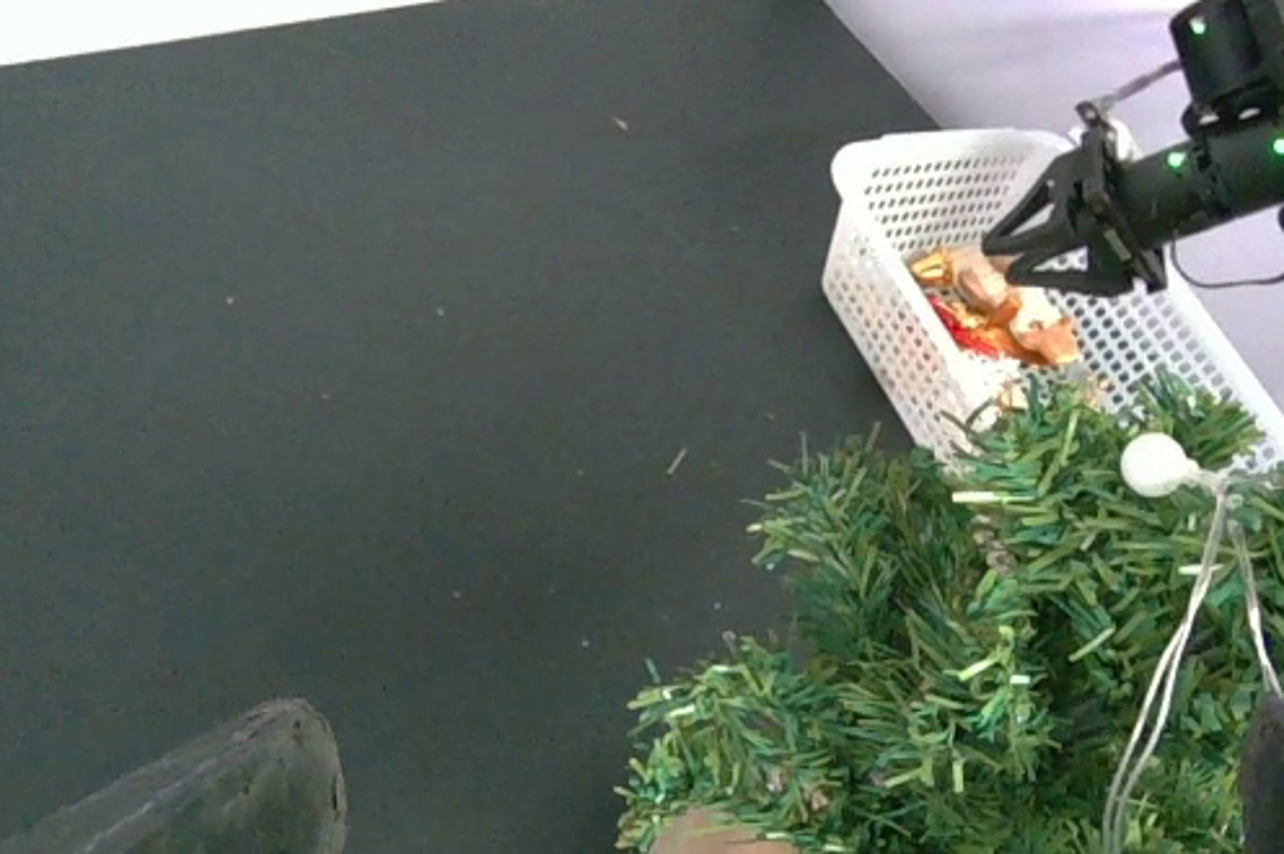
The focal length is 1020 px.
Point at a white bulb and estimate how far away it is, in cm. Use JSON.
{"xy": [1158, 467], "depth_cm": 24.4}
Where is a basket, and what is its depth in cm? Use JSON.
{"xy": [922, 192], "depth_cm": 73.3}
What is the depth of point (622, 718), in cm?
50.3
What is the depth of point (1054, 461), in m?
0.256
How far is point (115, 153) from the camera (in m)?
0.543
